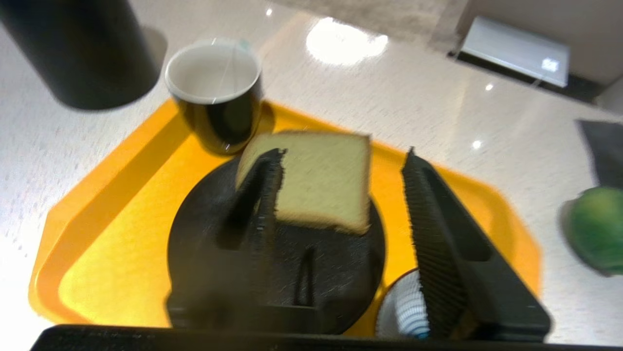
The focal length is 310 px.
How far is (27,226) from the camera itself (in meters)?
0.304

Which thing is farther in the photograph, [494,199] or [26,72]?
[26,72]

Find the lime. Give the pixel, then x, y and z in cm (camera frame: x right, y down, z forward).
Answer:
[596,226], at (27.8, 4.8, 30.4)

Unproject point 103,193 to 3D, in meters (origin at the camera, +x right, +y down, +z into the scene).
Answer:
(-0.204, 0.016, 0.303)

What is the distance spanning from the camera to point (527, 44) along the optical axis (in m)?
1.521

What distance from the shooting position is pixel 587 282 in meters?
0.317

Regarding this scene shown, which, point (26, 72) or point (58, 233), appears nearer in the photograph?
point (58, 233)

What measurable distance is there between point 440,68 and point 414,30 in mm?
1698

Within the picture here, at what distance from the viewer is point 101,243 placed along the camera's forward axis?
30.0 cm

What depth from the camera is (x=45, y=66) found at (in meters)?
0.341

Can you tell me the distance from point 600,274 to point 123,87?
0.576 metres

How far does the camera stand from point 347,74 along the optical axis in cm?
46.4

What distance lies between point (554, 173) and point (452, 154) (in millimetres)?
131

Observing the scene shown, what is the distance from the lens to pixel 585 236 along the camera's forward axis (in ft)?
1.019

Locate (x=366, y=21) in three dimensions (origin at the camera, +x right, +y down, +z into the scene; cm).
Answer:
(33.9, -98.7, 198.2)

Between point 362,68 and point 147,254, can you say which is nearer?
point 147,254

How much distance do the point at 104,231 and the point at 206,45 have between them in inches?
8.41

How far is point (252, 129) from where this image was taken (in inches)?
13.35
